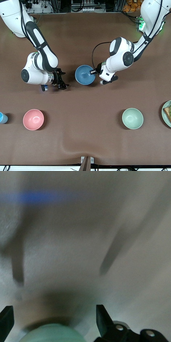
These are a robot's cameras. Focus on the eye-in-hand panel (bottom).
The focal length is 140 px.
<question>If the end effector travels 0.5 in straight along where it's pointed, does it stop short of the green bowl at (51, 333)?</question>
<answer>Yes.</answer>
